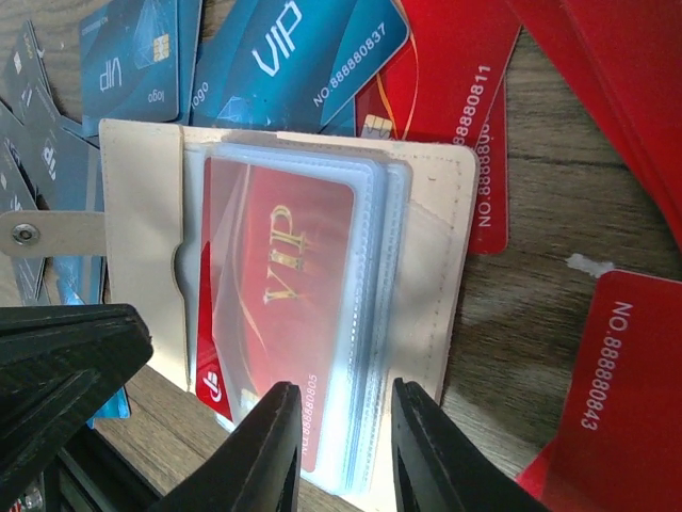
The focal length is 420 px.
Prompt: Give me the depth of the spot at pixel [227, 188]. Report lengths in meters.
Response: About 0.124 m

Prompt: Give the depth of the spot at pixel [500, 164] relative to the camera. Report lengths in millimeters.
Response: About 89 mm

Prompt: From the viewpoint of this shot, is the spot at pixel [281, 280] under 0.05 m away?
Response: No

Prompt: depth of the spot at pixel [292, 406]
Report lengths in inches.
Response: About 3.4 in

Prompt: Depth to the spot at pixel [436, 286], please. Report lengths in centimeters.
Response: About 9.6 cm

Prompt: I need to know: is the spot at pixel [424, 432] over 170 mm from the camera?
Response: No

